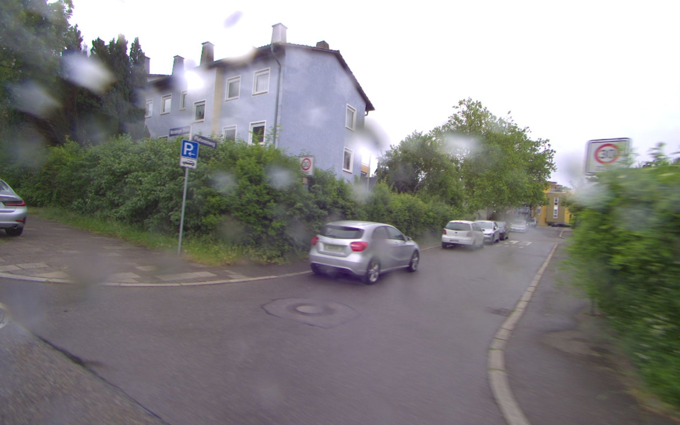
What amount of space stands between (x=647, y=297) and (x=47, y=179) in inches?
813

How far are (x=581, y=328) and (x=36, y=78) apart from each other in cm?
1939

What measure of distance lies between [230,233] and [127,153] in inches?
227

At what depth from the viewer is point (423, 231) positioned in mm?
20343

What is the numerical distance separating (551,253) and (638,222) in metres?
16.4

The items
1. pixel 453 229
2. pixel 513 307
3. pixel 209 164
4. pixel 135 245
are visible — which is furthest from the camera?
pixel 453 229

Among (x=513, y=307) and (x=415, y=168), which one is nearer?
(x=513, y=307)

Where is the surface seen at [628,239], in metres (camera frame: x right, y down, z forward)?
(3.30, 0.20, 4.02)

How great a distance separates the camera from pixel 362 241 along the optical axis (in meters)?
8.30

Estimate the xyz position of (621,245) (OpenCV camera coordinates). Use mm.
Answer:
(3472, 276, 4341)

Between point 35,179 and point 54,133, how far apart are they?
2.34 meters

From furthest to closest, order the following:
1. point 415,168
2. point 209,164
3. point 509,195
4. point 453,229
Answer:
point 509,195 → point 415,168 → point 453,229 → point 209,164

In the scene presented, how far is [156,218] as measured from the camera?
10.4 metres

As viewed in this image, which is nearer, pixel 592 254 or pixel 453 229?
pixel 592 254

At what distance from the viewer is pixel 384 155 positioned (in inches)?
1049

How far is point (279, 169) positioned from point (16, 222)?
634cm

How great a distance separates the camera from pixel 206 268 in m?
8.14

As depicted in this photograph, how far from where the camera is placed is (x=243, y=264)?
9222mm

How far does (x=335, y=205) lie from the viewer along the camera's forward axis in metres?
12.4

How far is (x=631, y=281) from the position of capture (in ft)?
14.1

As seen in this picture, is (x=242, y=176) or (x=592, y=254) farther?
(x=242, y=176)

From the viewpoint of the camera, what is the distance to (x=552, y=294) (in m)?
8.54

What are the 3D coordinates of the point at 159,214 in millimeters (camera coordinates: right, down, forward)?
(-5491, -233, 10557)
